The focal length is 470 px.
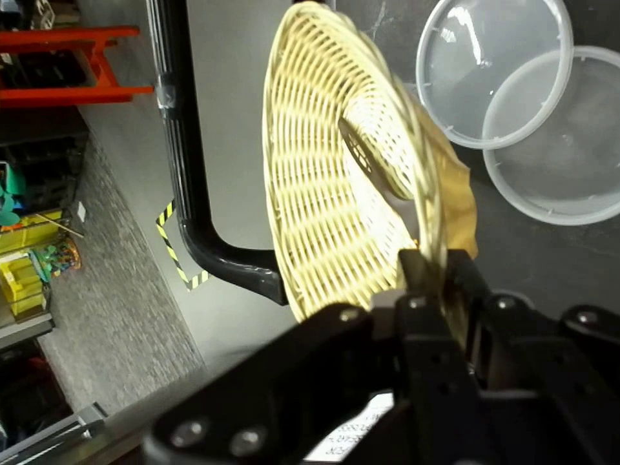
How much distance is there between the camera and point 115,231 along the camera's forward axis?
332.0cm

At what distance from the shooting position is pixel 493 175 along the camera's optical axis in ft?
1.150

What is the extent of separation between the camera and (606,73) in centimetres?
28.4

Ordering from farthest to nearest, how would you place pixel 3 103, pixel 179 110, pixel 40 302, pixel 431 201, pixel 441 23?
pixel 40 302 > pixel 3 103 > pixel 179 110 > pixel 441 23 > pixel 431 201

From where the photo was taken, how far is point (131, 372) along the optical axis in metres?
4.106

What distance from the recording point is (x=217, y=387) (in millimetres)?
95

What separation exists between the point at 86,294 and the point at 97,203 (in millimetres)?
1261

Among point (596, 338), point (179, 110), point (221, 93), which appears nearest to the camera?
point (596, 338)

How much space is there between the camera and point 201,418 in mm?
87

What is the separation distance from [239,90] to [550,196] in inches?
55.94

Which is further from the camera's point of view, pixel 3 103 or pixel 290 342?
pixel 3 103

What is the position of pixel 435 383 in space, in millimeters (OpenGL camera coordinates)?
(24, -28, -87)

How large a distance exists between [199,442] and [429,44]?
1.172 feet

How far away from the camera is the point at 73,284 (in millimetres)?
4489

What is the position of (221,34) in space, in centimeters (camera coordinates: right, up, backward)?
(-28.7, 64.7, -158.1)

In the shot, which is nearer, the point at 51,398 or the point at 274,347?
the point at 274,347

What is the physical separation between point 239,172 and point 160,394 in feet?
4.402

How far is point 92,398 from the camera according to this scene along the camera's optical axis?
5.397 metres

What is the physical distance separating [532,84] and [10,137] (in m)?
2.996

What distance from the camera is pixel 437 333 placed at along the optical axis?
105 mm

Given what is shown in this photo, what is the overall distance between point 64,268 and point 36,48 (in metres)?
2.630

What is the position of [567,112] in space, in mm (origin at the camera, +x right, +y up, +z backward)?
(174, 82, -308)

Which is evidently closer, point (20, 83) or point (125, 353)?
point (20, 83)
